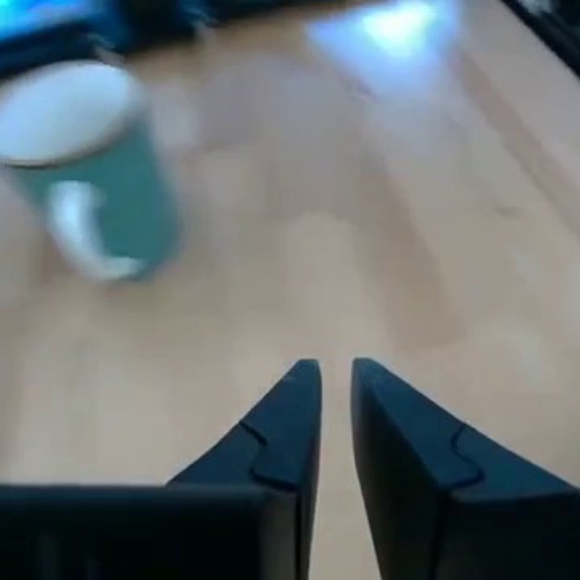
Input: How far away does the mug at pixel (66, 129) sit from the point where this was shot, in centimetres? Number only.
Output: 28.6
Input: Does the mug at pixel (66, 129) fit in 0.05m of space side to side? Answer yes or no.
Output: no
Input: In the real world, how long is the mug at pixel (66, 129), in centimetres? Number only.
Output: 14.1
